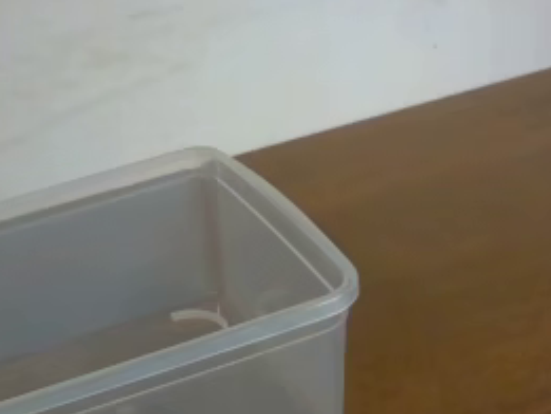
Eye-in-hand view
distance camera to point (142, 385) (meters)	0.239
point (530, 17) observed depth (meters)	0.727
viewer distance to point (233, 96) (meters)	0.641
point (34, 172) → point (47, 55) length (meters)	0.103
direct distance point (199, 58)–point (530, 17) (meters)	0.324
